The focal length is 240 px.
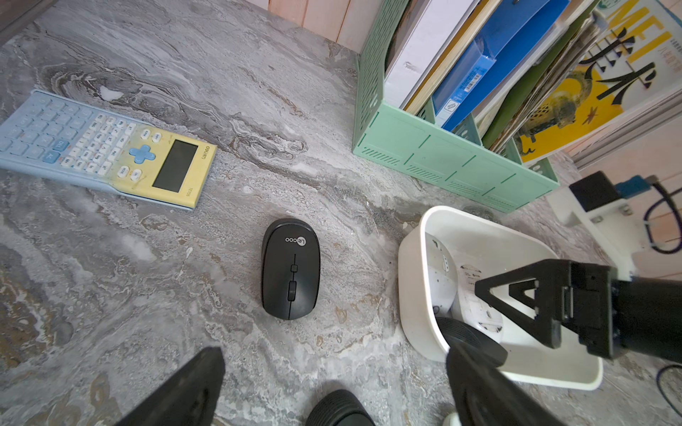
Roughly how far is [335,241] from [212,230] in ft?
0.43

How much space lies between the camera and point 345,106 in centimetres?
40.6

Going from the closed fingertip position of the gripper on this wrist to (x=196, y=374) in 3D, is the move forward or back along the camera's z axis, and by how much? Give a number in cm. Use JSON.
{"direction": "back", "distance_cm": 2.1}

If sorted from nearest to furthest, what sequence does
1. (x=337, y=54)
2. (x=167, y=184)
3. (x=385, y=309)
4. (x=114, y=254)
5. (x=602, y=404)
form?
(x=114, y=254)
(x=167, y=184)
(x=385, y=309)
(x=602, y=404)
(x=337, y=54)

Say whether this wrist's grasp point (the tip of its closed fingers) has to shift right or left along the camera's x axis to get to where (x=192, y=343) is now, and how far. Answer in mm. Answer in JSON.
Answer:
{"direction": "left", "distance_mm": 117}

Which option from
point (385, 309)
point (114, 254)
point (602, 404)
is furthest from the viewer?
point (602, 404)

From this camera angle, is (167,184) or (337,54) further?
(337,54)

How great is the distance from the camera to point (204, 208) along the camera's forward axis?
0.25 m

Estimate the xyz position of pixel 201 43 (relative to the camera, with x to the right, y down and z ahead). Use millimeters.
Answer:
(-194, -238, 348)

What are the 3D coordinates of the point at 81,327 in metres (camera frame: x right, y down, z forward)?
(-0.189, 0.076, 0.177)

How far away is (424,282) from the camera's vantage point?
0.23 meters

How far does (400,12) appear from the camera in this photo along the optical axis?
0.32m

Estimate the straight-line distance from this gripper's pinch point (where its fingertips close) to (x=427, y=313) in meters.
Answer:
0.15

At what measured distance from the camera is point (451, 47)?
0.898ft

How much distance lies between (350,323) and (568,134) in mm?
408

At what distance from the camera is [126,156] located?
0.23m

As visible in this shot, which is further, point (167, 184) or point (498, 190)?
point (498, 190)

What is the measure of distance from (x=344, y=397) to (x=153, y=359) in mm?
155

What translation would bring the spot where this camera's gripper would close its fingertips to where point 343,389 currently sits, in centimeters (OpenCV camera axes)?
(0.7, 9.2, 11.7)

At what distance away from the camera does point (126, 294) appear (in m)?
0.20

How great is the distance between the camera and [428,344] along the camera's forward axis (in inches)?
8.77

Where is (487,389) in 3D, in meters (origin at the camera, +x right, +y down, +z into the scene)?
(0.044, 0.047, 0.069)

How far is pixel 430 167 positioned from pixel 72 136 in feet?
1.35

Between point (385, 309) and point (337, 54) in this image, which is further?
point (337, 54)

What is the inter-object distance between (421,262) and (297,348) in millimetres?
141

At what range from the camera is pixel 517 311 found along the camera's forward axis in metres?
0.22

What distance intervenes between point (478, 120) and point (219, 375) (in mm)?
417
